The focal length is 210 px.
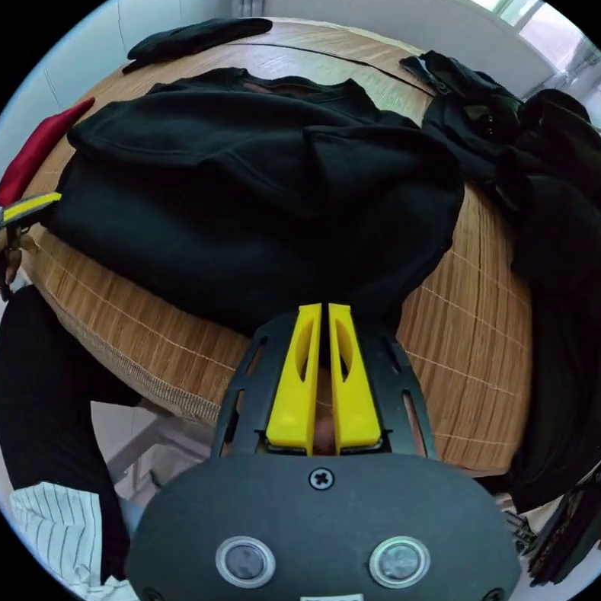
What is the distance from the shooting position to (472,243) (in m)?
0.240

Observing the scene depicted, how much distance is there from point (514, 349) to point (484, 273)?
0.122m

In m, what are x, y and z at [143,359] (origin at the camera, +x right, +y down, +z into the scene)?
(-0.153, 0.052, 0.169)

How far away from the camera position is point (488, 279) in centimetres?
22.6

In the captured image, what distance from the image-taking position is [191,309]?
18.5cm

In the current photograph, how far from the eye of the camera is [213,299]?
0.576ft

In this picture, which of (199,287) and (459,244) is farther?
(459,244)

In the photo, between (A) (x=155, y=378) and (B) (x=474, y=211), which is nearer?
(A) (x=155, y=378)

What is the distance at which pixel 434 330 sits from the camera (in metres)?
0.201

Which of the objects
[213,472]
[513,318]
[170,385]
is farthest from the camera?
[513,318]

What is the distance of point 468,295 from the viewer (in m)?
0.217

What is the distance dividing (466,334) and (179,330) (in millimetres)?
314

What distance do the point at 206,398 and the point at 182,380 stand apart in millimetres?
27

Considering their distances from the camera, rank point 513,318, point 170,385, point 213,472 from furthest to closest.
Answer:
point 513,318
point 170,385
point 213,472

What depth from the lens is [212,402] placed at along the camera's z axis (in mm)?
166

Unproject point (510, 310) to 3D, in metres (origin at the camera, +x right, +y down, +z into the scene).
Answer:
(0.312, 0.007, 0.216)

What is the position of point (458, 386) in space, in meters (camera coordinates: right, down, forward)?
(0.179, 0.096, 0.185)

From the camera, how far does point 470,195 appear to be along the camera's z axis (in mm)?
268

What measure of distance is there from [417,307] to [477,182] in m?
0.306

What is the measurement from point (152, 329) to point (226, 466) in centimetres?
18.0

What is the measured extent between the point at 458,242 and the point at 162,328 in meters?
0.370

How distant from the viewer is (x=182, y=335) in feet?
0.584

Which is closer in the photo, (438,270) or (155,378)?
(155,378)
